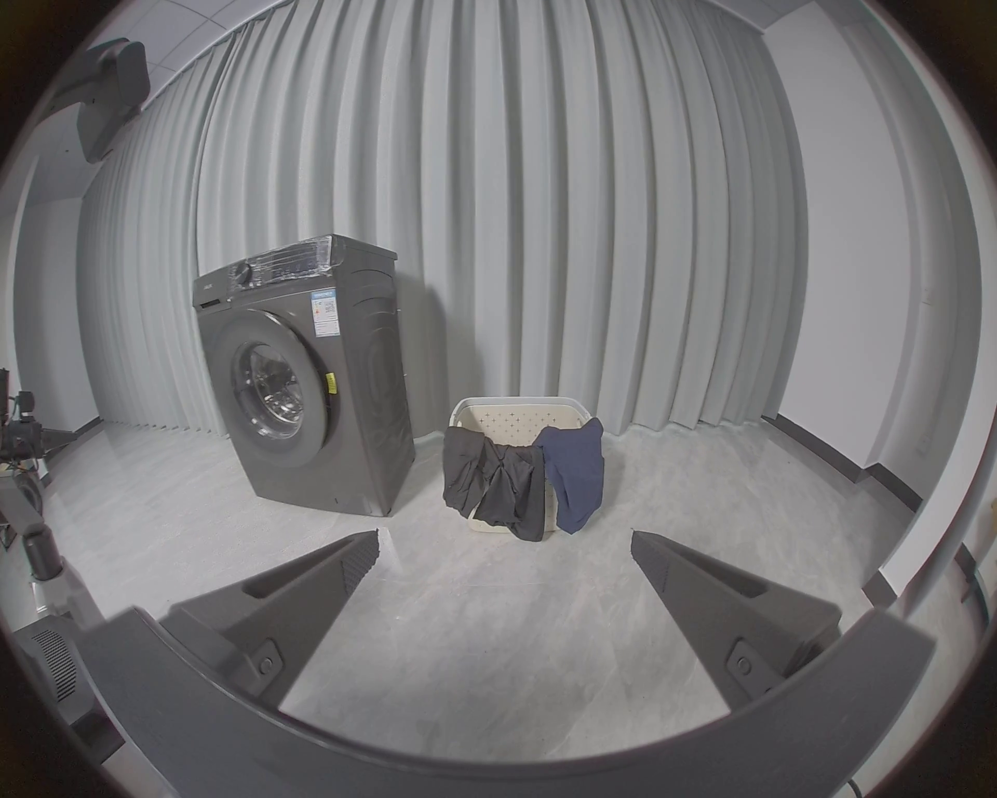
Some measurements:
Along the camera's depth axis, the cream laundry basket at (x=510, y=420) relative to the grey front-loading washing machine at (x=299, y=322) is farther.
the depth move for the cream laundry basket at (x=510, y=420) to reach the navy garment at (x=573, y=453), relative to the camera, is closer
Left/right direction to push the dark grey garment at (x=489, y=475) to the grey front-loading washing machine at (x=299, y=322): left.
